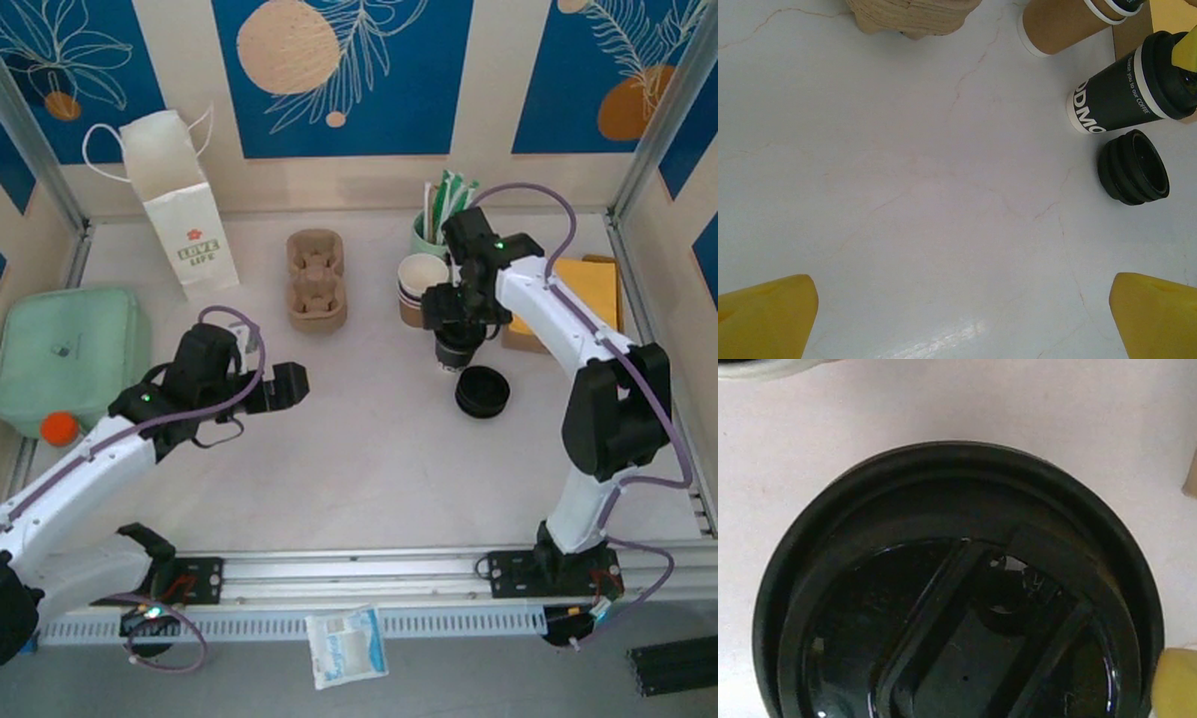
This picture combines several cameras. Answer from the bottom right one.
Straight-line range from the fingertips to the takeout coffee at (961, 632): 0.4 inches.
